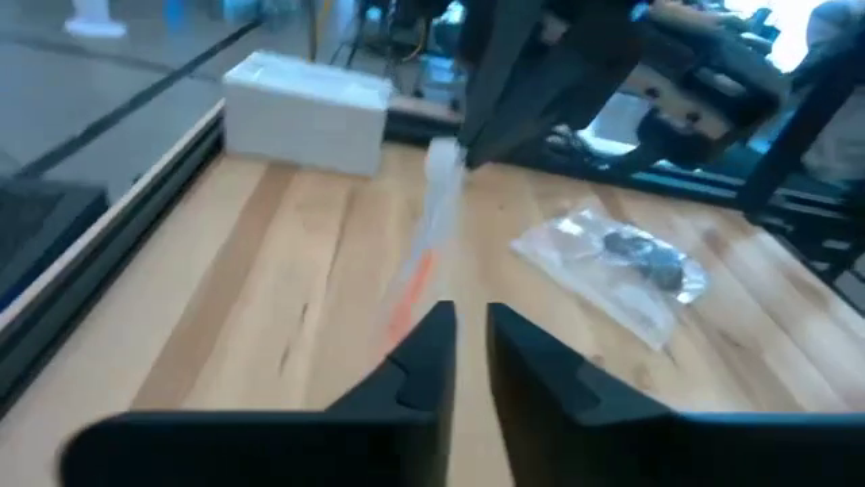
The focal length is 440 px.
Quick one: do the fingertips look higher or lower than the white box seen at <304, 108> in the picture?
lower
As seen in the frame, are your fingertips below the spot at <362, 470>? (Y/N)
N
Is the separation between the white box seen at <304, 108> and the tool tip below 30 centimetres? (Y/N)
N
